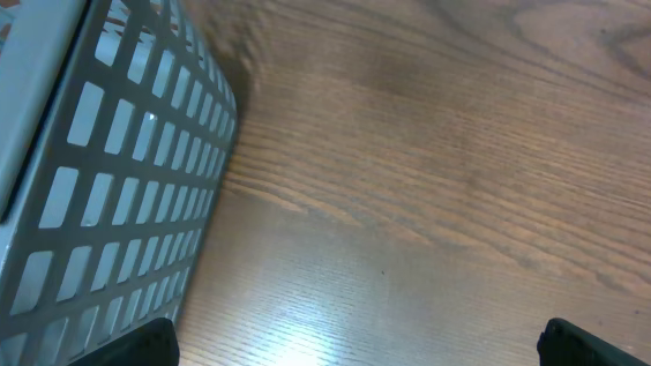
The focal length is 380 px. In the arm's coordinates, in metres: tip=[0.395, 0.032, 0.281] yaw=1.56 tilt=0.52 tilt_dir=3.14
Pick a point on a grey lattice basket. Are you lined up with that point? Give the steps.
Grey lattice basket: at (110, 107)
Where the gripper would land: (352, 260)
Error right in the picture ≈ -0.113 m
Error up in the picture ≈ 0.084 m
Picture right, in the arm's axes = (cos(yaw), sin(yaw)) = (cos(1.56), sin(1.56)) = (0.011, 1.000)
Picture up, in the arm's axes = (-sin(yaw), cos(yaw)) = (-1.000, 0.011)
Move = error right · picture right + error up · picture up = -0.113 · (0.011, 1.000) + 0.084 · (-1.000, 0.011) = (-0.085, -0.112) m
Goal = tip + move = (0.395, 0.032) + (-0.085, -0.112) = (0.310, -0.080) m
Length of the move = √((-0.085)² + (-0.112)²) = 0.141 m
Lined up (within 0.02 m)? 0.141 ≥ 0.02, so no
